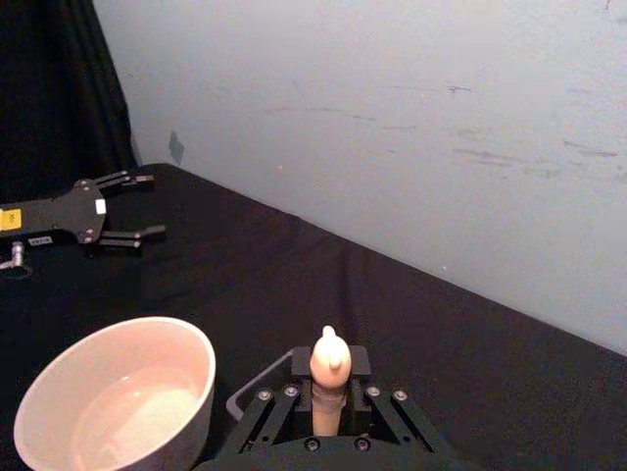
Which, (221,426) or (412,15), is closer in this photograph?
(221,426)

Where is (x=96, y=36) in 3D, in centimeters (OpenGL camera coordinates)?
(-46.8, 43.4, -83.3)

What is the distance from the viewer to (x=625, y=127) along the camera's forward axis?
0.296m

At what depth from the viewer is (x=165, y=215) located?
66.0 centimetres

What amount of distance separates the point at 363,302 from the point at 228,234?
0.824ft

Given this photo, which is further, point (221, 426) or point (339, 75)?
point (339, 75)

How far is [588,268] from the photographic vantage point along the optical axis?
1.168 feet

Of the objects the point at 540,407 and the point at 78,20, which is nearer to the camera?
the point at 540,407

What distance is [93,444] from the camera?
0.946 ft

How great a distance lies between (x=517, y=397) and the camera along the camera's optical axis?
1.093 feet

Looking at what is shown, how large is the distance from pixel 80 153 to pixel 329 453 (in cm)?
103.7

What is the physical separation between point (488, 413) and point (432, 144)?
26.5 cm

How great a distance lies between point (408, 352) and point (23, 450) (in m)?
0.309

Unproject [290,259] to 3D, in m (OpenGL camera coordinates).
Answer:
(-0.028, -0.032, -0.522)

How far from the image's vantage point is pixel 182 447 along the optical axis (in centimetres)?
25.3

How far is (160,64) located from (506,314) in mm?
721

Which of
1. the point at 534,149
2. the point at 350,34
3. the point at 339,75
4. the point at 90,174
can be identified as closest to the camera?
the point at 534,149

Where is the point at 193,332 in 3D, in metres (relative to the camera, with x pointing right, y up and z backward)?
(-0.095, -0.078, -0.312)

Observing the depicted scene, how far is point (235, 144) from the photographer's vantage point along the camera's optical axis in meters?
0.671

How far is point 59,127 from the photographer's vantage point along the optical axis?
2.884 feet

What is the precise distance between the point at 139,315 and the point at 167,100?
50.0 cm

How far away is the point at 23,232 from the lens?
0.344 meters

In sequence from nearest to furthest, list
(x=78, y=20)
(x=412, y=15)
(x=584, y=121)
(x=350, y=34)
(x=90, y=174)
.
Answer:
1. (x=584, y=121)
2. (x=412, y=15)
3. (x=350, y=34)
4. (x=78, y=20)
5. (x=90, y=174)
